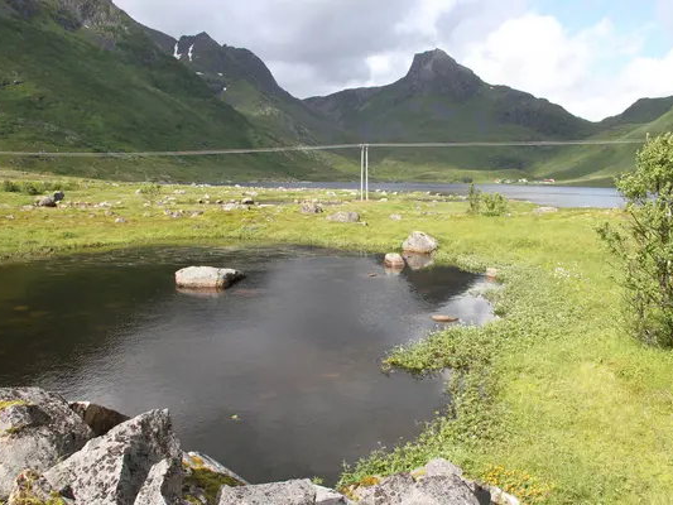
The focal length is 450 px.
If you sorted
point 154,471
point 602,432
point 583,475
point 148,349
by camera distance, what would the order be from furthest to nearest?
point 148,349 > point 602,432 > point 583,475 > point 154,471

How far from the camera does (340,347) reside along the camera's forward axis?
107 ft

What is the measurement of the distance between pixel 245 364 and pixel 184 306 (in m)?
14.9

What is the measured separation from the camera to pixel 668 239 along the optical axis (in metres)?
21.8

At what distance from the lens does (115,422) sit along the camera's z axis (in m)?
16.4

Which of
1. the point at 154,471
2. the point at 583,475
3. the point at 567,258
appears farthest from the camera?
the point at 567,258

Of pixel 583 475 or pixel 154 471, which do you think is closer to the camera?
pixel 154 471

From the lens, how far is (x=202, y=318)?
38647 mm

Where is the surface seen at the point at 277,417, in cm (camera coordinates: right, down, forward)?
(-300, 834, 2293)

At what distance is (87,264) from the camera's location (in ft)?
193

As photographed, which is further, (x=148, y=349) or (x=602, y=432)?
(x=148, y=349)

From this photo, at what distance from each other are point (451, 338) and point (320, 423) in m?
13.5

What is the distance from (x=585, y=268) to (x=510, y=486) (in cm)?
3868

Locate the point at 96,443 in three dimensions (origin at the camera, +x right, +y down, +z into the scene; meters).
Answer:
(-5.89, 4.70, 11.19)

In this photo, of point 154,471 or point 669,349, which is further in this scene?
point 669,349

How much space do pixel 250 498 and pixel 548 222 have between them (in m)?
75.0

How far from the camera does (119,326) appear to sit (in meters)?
36.5

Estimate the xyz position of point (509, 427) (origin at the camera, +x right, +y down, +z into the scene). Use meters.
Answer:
(7.65, 7.74, 19.90)

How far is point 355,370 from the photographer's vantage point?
1121 inches

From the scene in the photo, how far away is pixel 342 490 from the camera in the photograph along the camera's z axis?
15856 mm

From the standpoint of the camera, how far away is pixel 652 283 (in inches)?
900

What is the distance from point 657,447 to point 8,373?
3385cm

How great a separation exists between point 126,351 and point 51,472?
22232mm
